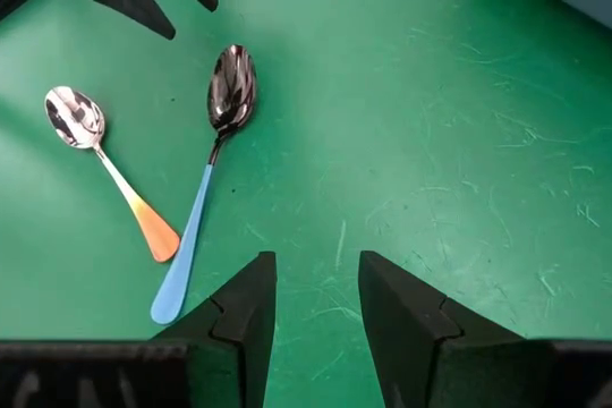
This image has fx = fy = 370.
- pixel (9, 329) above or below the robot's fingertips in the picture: below
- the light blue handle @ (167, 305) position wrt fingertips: left: 8.4 cm, down: 8.9 cm, forward: 10.7 cm
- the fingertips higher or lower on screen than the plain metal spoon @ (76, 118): lower
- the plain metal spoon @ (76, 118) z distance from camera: 30.3 cm
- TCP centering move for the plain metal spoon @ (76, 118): left: 17.8 cm, up: 1.8 cm
